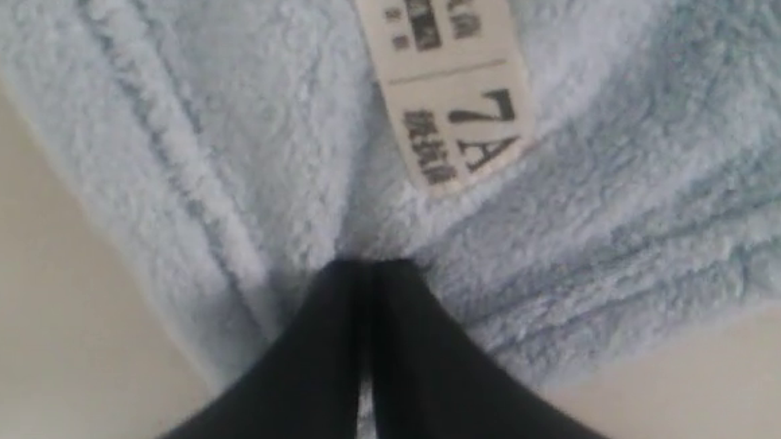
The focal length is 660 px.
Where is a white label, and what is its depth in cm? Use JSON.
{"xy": [438, 22], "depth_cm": 9.5}
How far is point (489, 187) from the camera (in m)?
0.108
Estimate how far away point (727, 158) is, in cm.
10.2
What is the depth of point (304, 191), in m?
0.109
